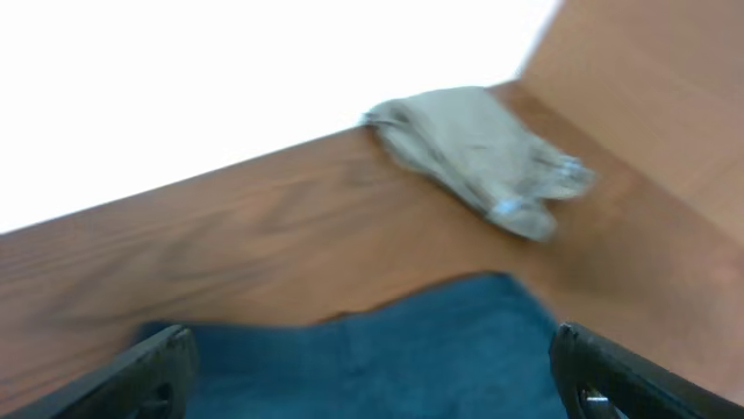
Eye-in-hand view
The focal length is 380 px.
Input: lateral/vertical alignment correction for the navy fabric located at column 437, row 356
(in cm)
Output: The move is 6 centimeters to the right and 22 centimeters down.
